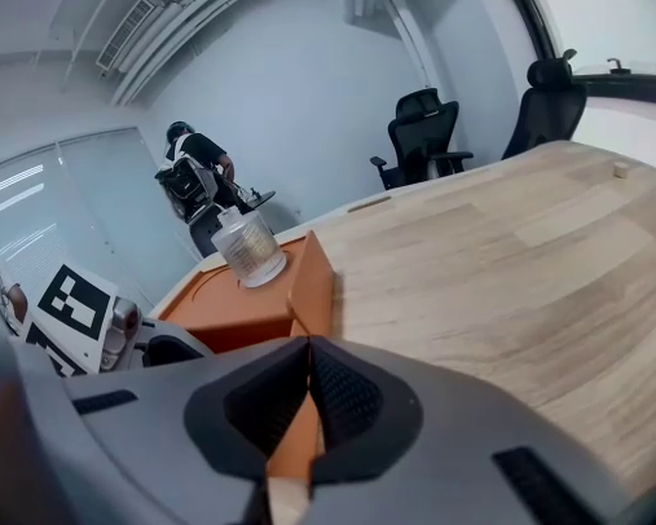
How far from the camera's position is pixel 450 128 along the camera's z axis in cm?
98.7

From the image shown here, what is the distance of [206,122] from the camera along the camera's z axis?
1.61 meters

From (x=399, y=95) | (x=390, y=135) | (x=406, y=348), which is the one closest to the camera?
(x=406, y=348)

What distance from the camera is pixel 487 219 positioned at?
0.26 meters

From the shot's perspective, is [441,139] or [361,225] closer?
[361,225]

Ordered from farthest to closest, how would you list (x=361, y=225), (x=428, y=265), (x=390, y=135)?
(x=390, y=135) > (x=361, y=225) > (x=428, y=265)

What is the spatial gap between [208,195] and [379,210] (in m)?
1.00

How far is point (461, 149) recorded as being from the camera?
1.33m

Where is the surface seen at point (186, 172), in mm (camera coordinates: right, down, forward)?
(-801, -500, 870)

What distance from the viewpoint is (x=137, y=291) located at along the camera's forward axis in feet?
4.69

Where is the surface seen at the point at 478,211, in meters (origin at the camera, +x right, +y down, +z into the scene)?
(0.255, -0.079, 0.283)

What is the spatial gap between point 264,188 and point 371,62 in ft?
5.63

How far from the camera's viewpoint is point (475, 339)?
0.490 ft

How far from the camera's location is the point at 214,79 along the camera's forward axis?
1.36m

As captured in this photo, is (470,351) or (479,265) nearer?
(470,351)

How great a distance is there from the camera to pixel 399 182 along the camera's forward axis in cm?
140.4

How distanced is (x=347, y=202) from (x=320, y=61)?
1.48m

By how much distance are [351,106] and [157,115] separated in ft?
8.00

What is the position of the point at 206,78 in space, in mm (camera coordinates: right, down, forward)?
(-1313, -2017, 1341)

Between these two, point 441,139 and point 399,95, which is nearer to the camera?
point 441,139

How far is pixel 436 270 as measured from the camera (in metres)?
0.23

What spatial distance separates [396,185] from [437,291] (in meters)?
1.46

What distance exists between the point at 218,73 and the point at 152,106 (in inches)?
43.72
